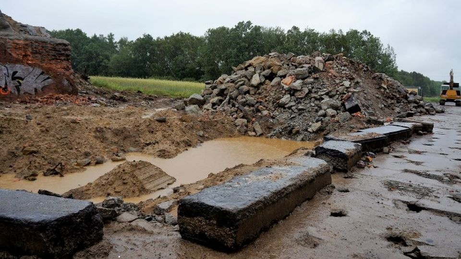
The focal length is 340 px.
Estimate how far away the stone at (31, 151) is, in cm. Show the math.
Edge pixels: (22, 152), (37, 149)
Physical span ~ 28.3 cm
Span in pixels = sqrt((37 - 22)**2 + (152 - 149)**2) = 15 px
Distance = focal length * physical span / span in pixels = 340 * 28.3 / 15 = 641.5 cm
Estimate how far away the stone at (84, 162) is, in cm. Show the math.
Edge pixels: (77, 164), (91, 161)
Physical span ~ 26.7 cm
Span in pixels = sqrt((91 - 77)**2 + (164 - 161)**2) = 14 px
Distance = focal length * physical span / span in pixels = 340 * 26.7 / 14 = 648.4 cm
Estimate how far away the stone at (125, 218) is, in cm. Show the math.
Edge pixels: (116, 218), (138, 216)
Physical span ~ 16.7 cm
Span in pixels = sqrt((138 - 116)**2 + (218 - 216)**2) = 22 px
Distance = focal length * physical span / span in pixels = 340 * 16.7 / 22 = 258.1 cm
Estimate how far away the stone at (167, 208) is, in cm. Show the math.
Edge pixels: (153, 210), (177, 203)
Physical span ~ 23.4 cm
Span in pixels = sqrt((177 - 153)**2 + (210 - 203)**2) = 25 px
Distance = focal length * physical span / span in pixels = 340 * 23.4 / 25 = 318.2 cm
